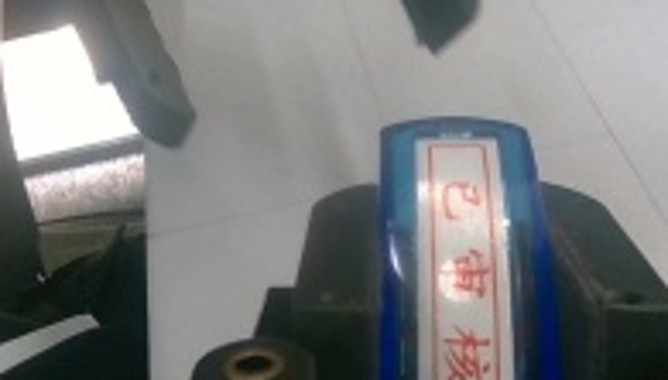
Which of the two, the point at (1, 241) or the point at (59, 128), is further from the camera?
point at (59, 128)
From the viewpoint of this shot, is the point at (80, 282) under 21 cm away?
No.
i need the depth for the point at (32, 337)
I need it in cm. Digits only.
32.6
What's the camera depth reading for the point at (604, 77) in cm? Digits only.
33.4
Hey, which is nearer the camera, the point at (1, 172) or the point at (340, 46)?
point at (340, 46)
